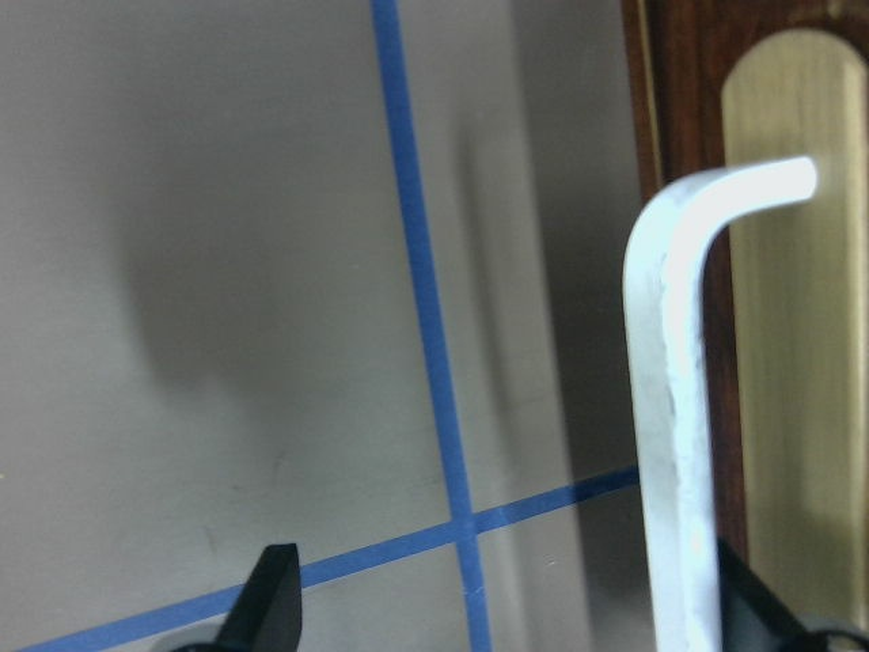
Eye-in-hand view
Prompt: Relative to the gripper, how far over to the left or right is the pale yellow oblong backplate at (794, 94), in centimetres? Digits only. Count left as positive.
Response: -6

